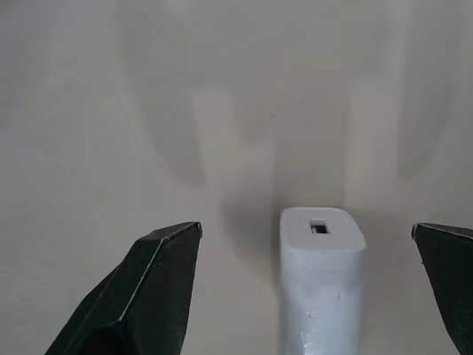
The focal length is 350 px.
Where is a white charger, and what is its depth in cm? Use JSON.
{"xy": [322, 241], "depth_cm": 9.5}
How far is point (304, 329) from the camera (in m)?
0.091
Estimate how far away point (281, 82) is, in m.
0.111
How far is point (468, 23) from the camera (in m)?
0.106
